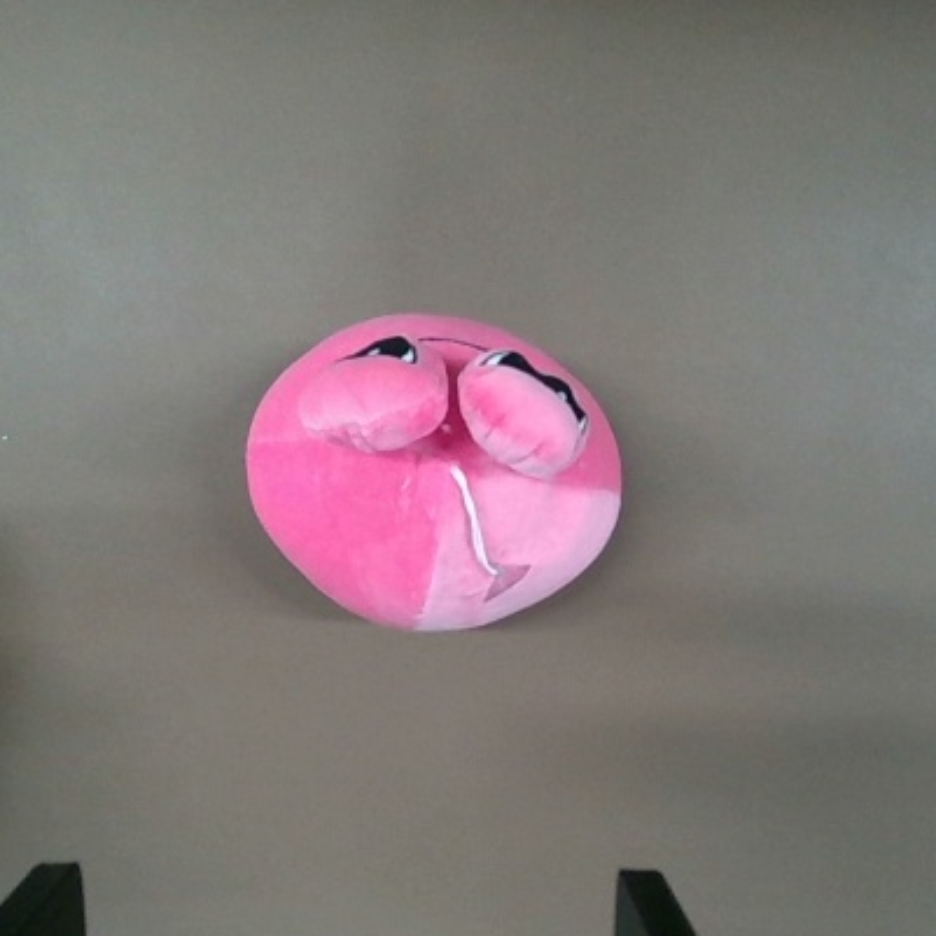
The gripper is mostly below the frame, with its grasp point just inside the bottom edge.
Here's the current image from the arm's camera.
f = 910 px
Find: distance between gripper tips and the plush at <437, 468>. In cm, please.
24.0 cm in a straight line.
